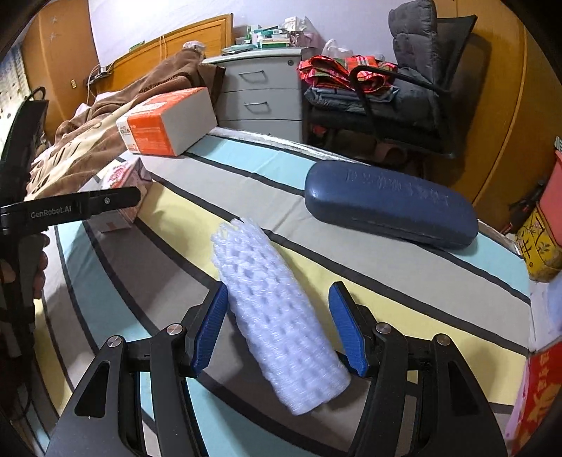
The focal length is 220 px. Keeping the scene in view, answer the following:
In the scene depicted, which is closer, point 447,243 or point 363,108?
point 447,243

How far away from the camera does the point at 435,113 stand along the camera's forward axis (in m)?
0.407

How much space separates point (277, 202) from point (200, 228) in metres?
0.066

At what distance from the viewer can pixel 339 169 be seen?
155mm

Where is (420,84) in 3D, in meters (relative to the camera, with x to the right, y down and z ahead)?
(0.362, -0.372, 0.349)

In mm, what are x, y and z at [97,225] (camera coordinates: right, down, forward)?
(-182, -8, 164)

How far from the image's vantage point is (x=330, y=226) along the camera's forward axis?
0.155 m

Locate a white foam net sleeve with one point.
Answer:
(278,320)

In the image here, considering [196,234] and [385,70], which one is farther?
[385,70]

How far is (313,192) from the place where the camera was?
150 mm

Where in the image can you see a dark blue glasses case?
(390, 204)

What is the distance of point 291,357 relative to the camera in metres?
0.079

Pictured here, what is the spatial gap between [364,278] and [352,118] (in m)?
0.551

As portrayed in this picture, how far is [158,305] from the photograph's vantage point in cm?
12.5

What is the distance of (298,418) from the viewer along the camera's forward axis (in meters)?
0.080

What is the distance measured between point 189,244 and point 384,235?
0.147 metres

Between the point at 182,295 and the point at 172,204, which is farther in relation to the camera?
the point at 172,204

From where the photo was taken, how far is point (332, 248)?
0.470 ft

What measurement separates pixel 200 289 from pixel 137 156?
10.17 inches
